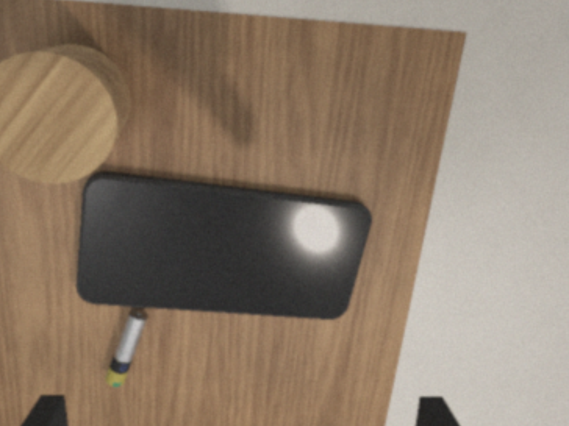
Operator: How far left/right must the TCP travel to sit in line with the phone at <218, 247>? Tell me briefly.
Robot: Looks like 14 mm to the left.
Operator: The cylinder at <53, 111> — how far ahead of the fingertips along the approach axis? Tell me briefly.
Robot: Roughly 47 mm.
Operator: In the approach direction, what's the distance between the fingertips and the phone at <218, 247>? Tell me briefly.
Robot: The phone at <218, 247>: 100 mm.
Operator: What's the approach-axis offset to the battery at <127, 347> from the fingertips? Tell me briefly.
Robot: 93 mm more.
